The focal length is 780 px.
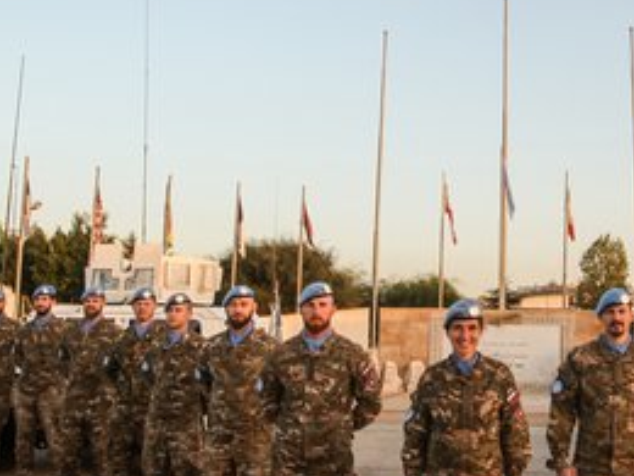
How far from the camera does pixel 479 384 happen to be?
13.2ft

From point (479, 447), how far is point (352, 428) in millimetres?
986

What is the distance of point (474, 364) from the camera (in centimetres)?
408

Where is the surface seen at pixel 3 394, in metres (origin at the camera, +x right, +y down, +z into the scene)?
(-3.29, 1.71, 9.05)

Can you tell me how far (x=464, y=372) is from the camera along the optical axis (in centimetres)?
406

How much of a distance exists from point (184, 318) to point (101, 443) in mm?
1566

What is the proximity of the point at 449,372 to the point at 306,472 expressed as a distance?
109 cm

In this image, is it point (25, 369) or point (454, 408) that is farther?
point (25, 369)

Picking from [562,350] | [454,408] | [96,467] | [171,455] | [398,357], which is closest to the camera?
[454,408]

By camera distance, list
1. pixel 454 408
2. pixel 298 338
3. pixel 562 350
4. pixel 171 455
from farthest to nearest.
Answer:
1. pixel 562 350
2. pixel 171 455
3. pixel 298 338
4. pixel 454 408

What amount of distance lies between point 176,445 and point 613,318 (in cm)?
343

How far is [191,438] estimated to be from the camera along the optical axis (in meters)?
6.04

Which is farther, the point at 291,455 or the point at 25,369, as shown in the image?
the point at 25,369

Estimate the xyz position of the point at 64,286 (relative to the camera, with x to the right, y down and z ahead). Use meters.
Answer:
(-11.75, 2.47, 39.95)

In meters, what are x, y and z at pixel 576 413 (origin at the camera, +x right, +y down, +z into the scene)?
(1.52, 1.04, 4.37)

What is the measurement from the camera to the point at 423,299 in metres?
56.4

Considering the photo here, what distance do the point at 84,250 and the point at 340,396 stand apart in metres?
37.8

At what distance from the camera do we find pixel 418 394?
4119mm

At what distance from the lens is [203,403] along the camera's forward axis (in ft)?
19.9

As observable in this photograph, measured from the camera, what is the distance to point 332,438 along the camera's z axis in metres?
4.52

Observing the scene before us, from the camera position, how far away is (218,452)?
5370 millimetres

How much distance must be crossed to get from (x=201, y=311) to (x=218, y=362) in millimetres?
6118

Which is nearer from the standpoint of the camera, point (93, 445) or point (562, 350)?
point (93, 445)
